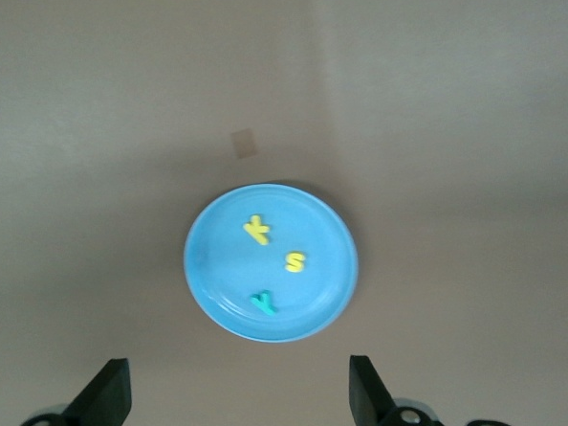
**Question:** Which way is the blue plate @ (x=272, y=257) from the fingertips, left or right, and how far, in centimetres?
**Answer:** Right 1.8cm.

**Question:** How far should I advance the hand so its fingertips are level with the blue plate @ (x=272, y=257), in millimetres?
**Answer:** Approximately 278mm.

